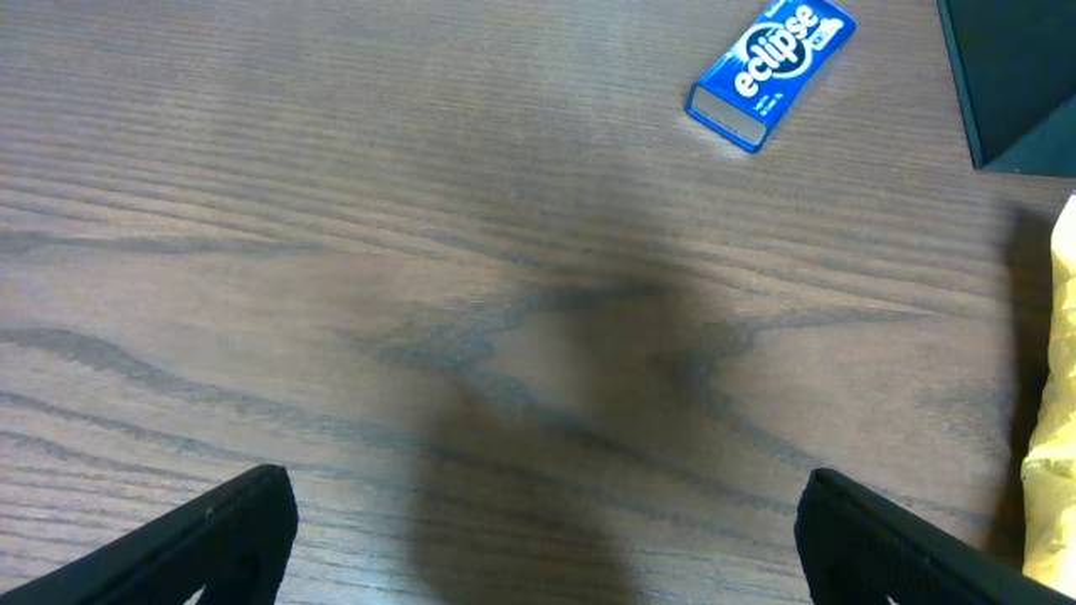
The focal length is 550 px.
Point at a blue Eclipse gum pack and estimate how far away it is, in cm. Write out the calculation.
Pixel: (742, 98)
Opposite edges: (740, 41), (800, 89)
Size in the image = sqrt((800 - 740)^2 + (89 - 41)^2) = 77 px
Physical size ≈ 3.4 cm
Distance = focal length * physical size / size in the image = 550 * 3.4 / 77 = 24.3 cm
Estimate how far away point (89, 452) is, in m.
0.195
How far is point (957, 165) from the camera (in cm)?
23.9
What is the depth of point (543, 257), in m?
0.223
